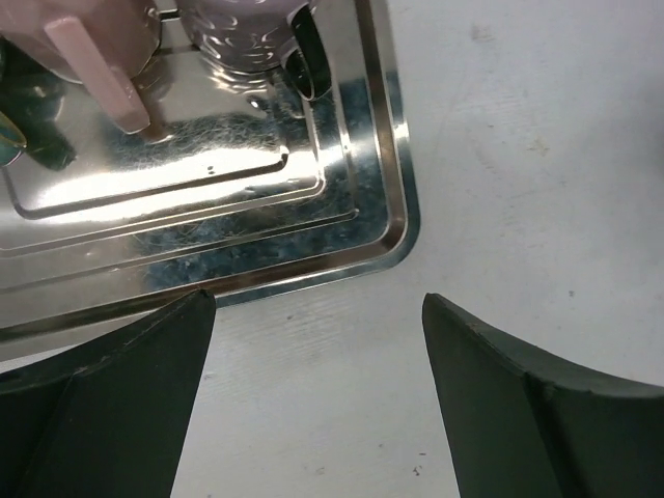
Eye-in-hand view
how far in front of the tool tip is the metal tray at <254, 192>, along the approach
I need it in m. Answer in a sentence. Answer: The forward offset of the metal tray from the gripper's fingertips along the gripper's axis is 0.131 m.
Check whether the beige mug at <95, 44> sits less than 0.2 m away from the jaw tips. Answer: Yes
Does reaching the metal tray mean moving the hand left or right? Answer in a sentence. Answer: Relative to the gripper, the metal tray is on the left.
